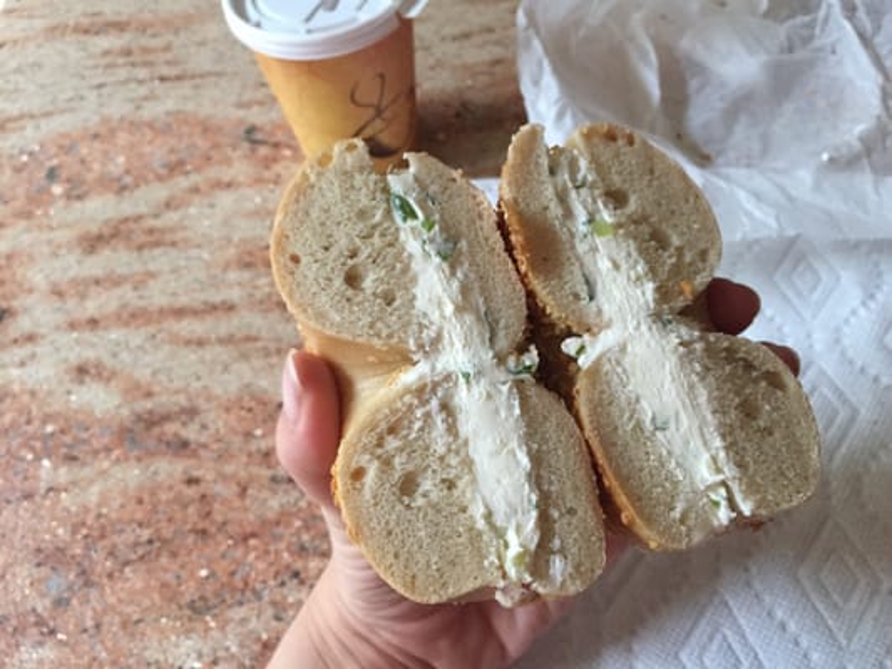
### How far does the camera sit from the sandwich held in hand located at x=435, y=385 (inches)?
12.6 inches

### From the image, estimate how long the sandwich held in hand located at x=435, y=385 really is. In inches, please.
4.3 inches

